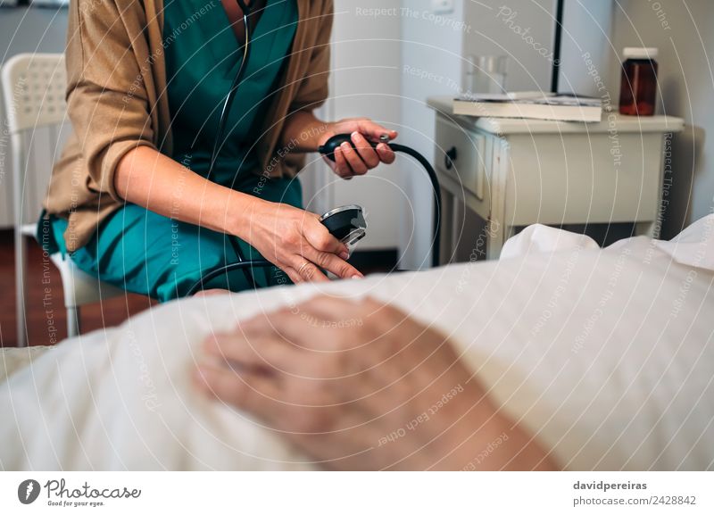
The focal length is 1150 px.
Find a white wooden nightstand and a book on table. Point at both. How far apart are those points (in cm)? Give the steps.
White wooden nightstand: pixel (550, 171), depth ≈ 195.6 cm
Book on table: pixel (530, 106), depth ≈ 195.2 cm
Offset across the image ≈ 11.6 cm
Depth offset = 195.6 - 195.2 = 0.4 cm
Straight-line distance = √(offset across the image² + depth offset²) = √(11.6² + 0.4²) = 11.6 cm
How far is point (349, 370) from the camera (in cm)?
118.6
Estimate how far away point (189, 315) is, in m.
1.19
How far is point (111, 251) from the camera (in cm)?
182.6
